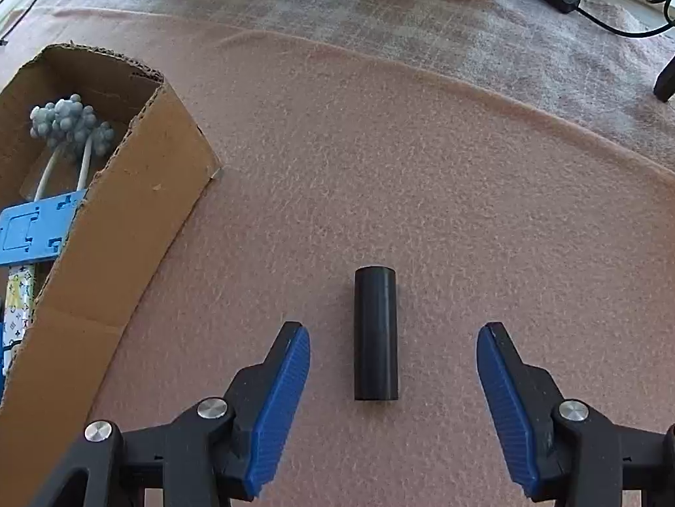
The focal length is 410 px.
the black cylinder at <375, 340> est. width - 16 millimetres
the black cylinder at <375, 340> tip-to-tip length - 52 millimetres
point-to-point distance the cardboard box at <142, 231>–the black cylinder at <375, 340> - 110 millimetres
